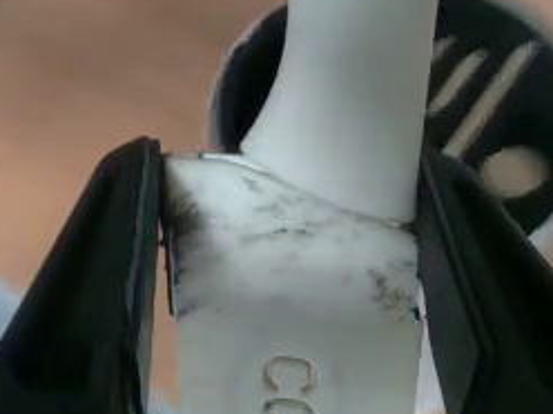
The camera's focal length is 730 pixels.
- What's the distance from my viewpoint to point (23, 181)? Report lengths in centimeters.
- Maybe 56.1 centimeters.
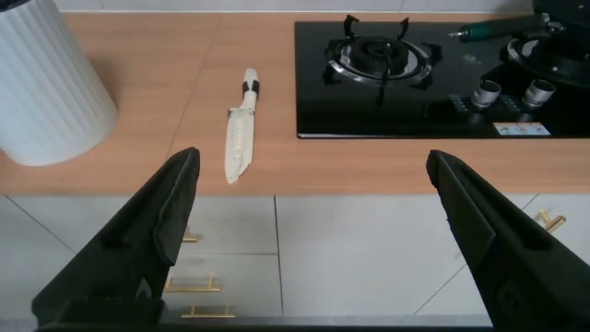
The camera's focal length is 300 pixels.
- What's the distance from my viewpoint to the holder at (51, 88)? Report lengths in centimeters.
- Maybe 37.3 centimeters.
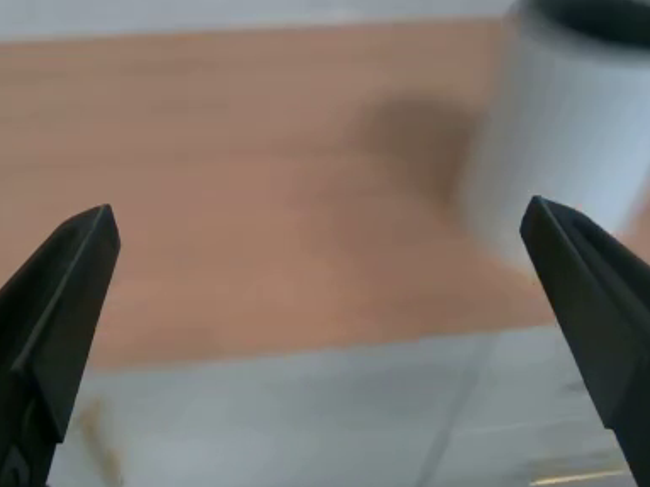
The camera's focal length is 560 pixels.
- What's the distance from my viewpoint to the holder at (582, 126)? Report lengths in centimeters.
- Maybe 42.3 centimeters.
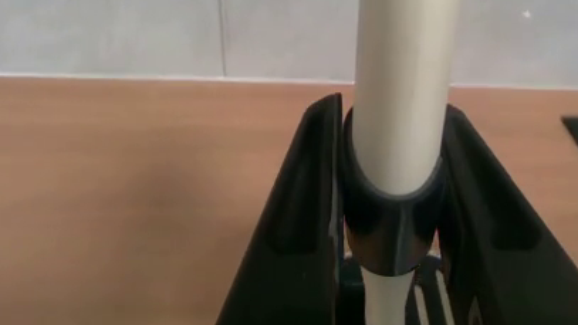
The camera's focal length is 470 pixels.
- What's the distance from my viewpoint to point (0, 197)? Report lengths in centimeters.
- Maybe 46.8 centimeters.
